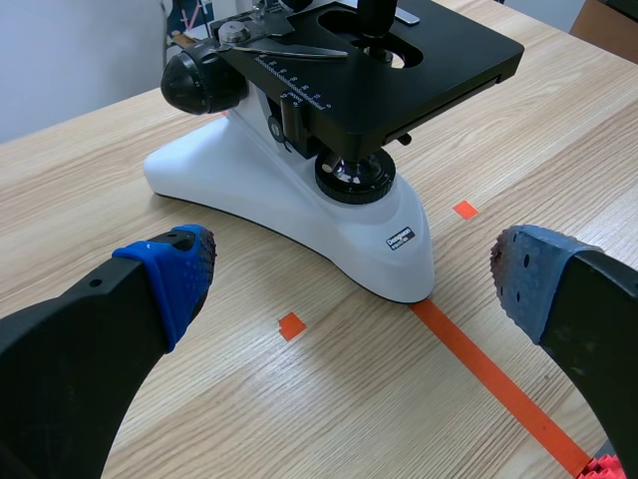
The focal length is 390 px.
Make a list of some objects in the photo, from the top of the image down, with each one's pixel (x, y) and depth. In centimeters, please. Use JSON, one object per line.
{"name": "brown cardboard box", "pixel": [596, 23], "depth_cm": 84.8}
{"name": "white and black microscope", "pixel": [313, 94], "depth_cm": 20.5}
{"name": "orange tape strip", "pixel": [464, 209], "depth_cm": 40.2}
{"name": "orange tape strip", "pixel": [291, 325], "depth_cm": 32.6}
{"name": "orange tape strip", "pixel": [566, 451], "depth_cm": 27.2}

